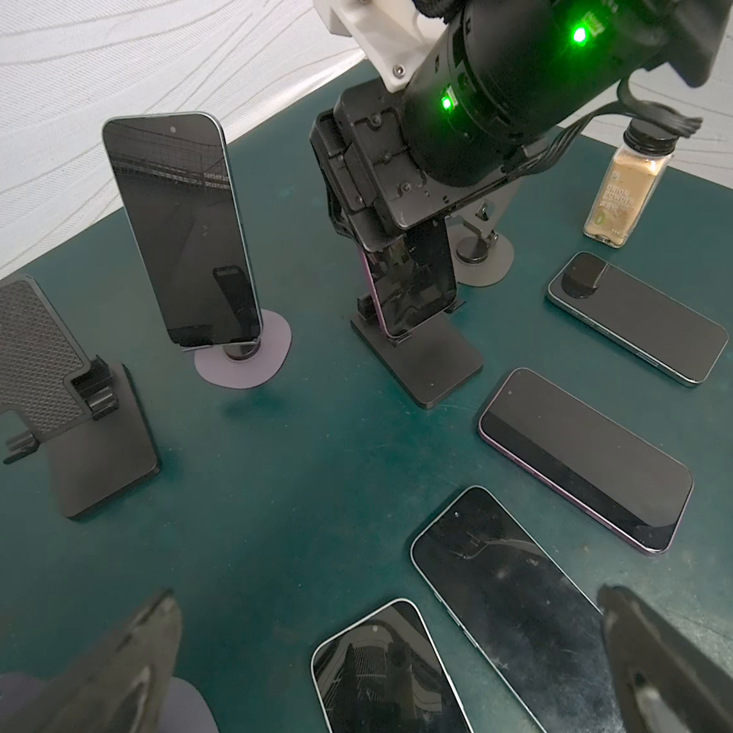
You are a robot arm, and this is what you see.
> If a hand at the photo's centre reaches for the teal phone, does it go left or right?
left
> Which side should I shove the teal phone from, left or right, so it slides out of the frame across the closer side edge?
right
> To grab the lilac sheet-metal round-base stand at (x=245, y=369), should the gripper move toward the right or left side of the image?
left
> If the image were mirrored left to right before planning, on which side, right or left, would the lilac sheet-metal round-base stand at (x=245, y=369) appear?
right
